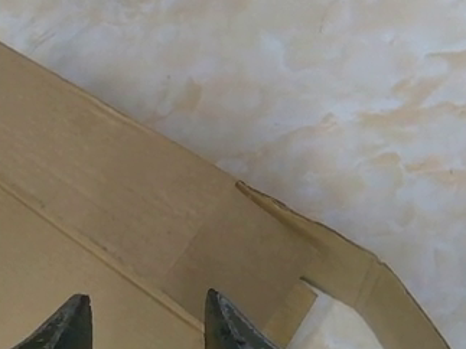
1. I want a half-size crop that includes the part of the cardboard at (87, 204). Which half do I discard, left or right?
Right.
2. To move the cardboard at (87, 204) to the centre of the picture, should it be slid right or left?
Right.
